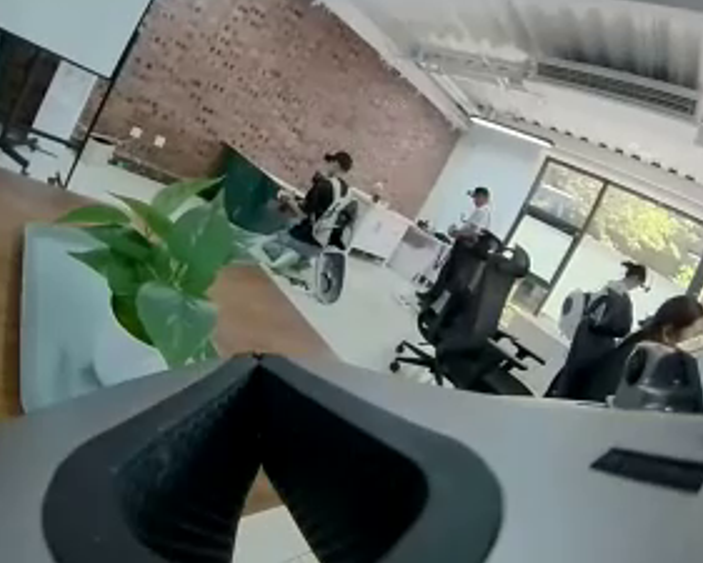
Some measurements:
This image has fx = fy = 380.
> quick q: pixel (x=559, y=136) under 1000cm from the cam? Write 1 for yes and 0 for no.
1
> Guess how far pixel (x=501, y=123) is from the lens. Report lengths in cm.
Looks like 538.5cm.
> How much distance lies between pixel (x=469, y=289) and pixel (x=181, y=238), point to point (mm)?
About 2472mm, straight-line.
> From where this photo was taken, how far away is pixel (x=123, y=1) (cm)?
The depth is 126.4cm.
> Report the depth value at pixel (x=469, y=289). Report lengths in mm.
Roughly 2605mm.
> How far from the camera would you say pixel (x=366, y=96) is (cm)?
463.0cm.
